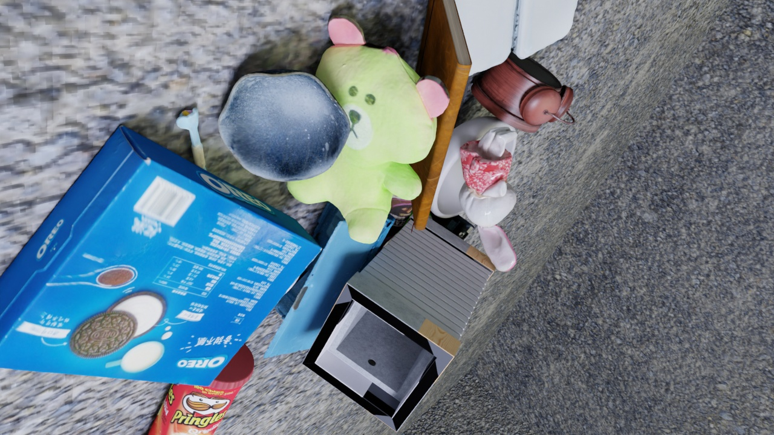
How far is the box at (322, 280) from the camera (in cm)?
71.8
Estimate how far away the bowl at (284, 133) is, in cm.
49.4
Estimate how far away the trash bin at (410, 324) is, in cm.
74.8
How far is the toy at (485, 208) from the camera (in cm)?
77.6
